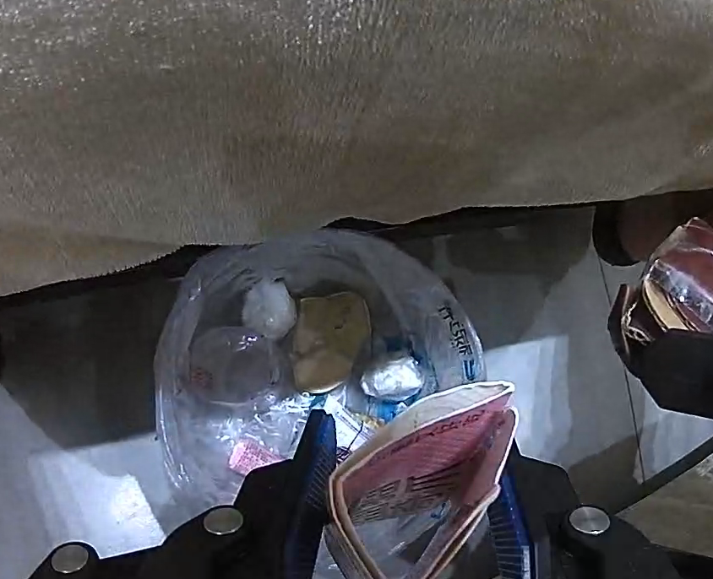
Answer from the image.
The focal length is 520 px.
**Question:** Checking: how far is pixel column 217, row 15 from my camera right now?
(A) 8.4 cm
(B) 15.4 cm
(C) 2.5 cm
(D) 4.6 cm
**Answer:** A

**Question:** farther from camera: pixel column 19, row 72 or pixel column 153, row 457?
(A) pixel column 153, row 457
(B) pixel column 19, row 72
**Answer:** A

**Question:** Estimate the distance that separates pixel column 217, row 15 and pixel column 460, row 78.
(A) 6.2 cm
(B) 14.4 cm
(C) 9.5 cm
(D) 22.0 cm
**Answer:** A

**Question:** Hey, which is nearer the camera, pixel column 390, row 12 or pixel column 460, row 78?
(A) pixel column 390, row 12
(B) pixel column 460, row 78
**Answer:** A

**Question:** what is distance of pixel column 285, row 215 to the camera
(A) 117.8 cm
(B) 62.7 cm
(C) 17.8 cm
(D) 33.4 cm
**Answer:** C

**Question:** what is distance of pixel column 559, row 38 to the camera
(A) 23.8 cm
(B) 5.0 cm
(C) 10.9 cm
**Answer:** C

